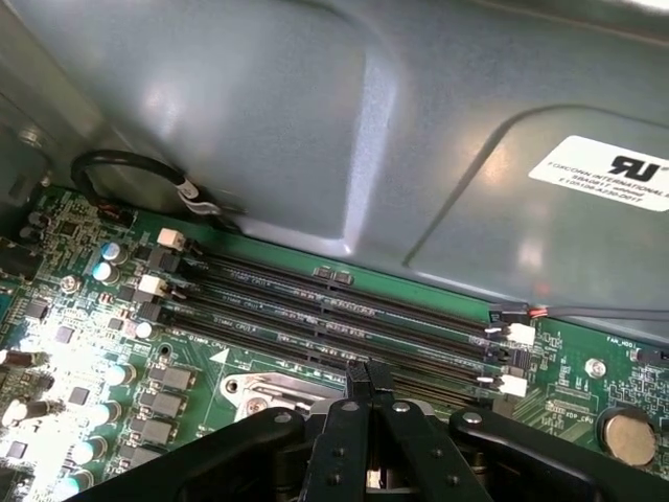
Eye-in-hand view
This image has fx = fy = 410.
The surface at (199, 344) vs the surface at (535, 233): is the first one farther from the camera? yes
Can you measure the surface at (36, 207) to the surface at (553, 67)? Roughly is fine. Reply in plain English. Looks like 22 cm.
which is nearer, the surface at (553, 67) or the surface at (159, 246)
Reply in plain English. The surface at (553, 67) is closer to the camera.
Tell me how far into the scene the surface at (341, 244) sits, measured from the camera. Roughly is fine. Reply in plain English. 18 cm.
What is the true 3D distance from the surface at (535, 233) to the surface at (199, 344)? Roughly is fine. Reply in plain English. Approximately 14 cm.
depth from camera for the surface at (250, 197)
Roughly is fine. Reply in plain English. The depth is 16 cm.
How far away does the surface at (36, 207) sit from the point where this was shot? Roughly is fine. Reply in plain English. Roughly 19 cm.
